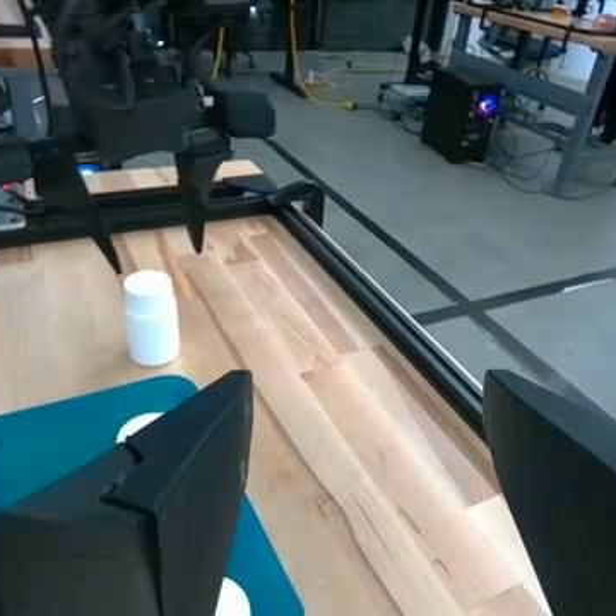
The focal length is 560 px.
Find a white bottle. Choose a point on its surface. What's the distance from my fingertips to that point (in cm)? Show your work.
Where the fingertips would meet: pixel (382, 400), depth ≈ 10.9 cm
White bottle: pixel (148, 284), depth ≈ 42.6 cm
Forward = object depth - fingertip depth = 42.6 - 10.9 = 31.7 cm
Right of the fingertips ≈ -14.9 cm
Down from the fingertips ≈ -3.4 cm
Straight-line distance = √(forward² + right² + down²) = √(31.7² + (-14.9)² + (-3.4)²) = 35.2 cm
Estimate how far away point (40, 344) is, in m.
0.46
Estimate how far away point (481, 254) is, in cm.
259.0
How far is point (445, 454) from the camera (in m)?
0.41
